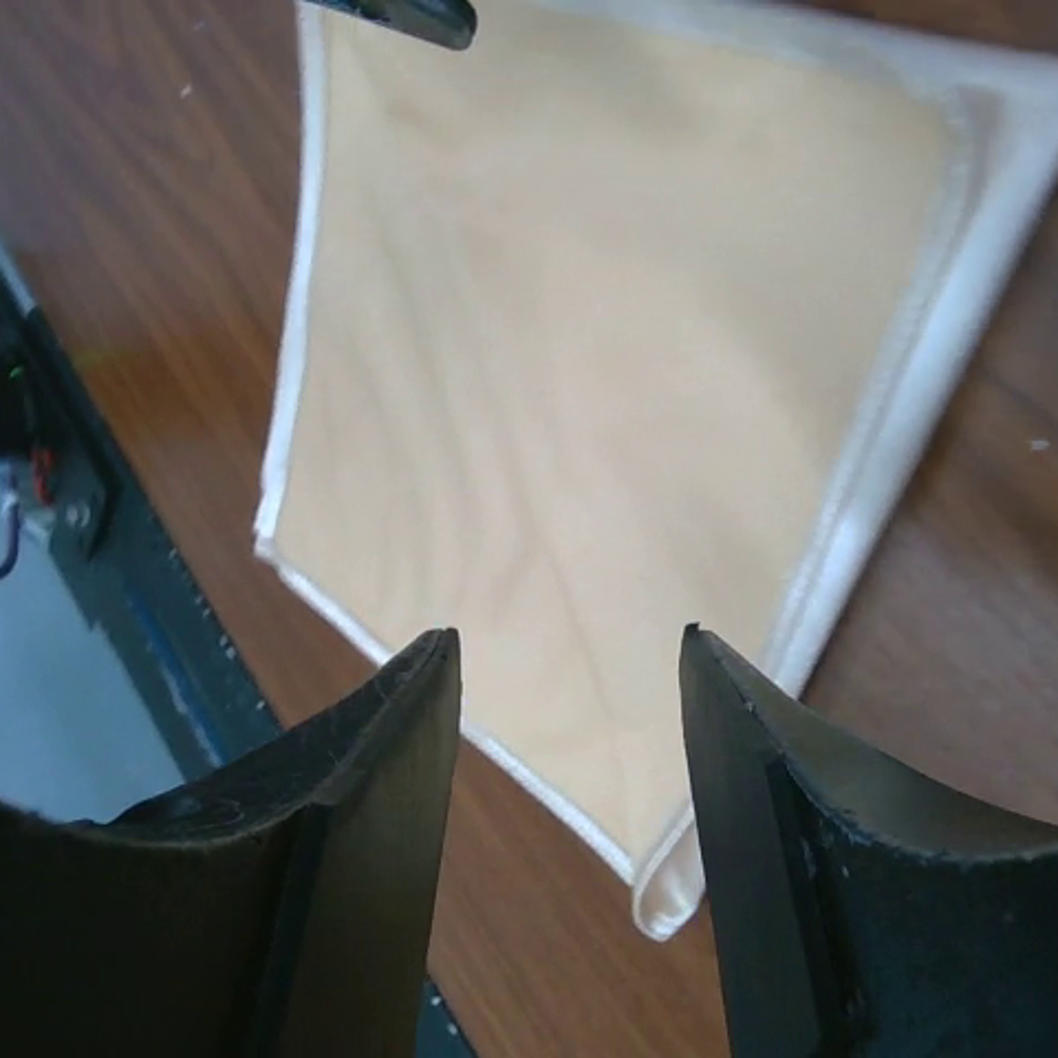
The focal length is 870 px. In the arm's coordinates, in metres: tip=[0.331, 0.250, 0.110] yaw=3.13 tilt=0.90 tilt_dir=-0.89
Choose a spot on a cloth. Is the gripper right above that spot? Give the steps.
Cloth: at (653, 270)
Going straight down, the gripper lands at: (803, 545)
Error right in the image ≈ -0.046 m
Error up in the image ≈ 0.069 m
Image right, in the arm's axes = (cos(yaw), sin(yaw)) = (cos(3.13), sin(3.13)) = (-1.000, 0.012)
Image up, in the arm's axes = (-sin(yaw), cos(yaw)) = (-0.012, -1.000)
Move = error right × image right + error up × image up = -0.046 × (-1.000, 0.012) + 0.069 × (-0.012, -1.000) = (0.045, -0.070) m
Target = tip + move = (0.331, 0.250) + (0.045, -0.070) = (0.376, 0.180) m
Distance to move = √(0.045² + (-0.070)²) = 0.083 m
Lined up (within 0.02 m)? 0.083 ≥ 0.02, so no
